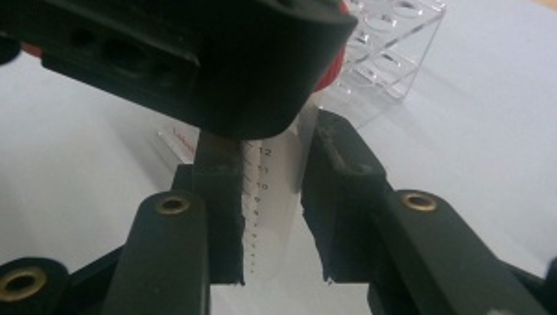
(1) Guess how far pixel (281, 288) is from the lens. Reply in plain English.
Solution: Somewhere near 19.4 cm.
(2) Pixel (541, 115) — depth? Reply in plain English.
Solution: Close to 29.7 cm.
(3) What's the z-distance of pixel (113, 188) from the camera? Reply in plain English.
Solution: Pixel (113, 188) sits about 21.9 cm away.
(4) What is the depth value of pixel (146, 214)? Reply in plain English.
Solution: Roughly 6.7 cm.
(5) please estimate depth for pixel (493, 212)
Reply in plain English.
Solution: That's 23.6 cm.
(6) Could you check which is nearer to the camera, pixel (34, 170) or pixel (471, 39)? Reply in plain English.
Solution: It's pixel (34, 170).
